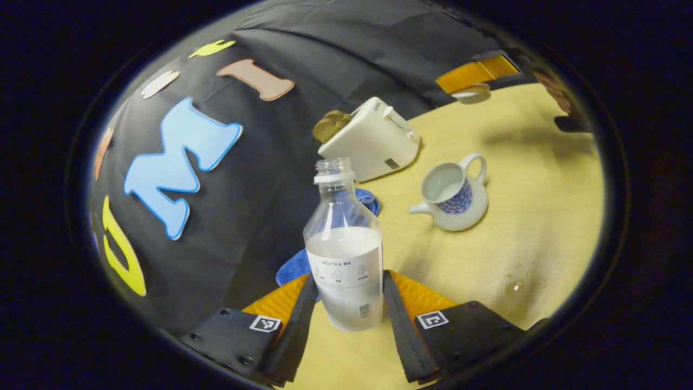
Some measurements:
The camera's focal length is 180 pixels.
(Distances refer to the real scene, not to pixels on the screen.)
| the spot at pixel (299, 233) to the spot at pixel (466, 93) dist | 0.50 m. |
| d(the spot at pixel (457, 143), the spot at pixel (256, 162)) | 0.48 m. |
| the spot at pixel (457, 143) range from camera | 0.29 m. |
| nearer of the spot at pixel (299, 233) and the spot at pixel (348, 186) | The spot at pixel (348, 186). |
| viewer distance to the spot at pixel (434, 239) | 0.21 m. |
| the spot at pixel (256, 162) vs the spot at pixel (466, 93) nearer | The spot at pixel (466, 93). |
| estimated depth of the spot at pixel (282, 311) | 0.08 m. |
